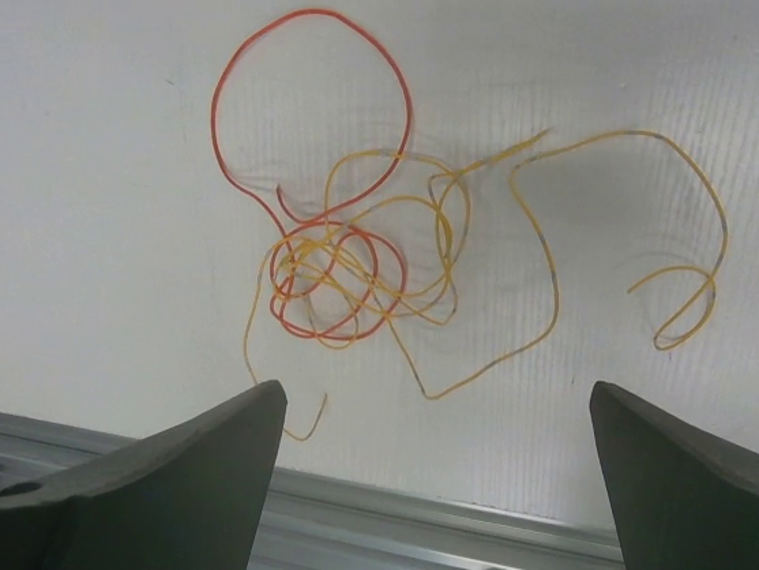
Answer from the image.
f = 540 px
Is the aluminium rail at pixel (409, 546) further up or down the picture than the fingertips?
down

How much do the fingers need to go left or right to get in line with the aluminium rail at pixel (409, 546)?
left: 2.1 cm

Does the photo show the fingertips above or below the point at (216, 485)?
above

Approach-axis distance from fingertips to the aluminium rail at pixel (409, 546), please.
2.4 cm

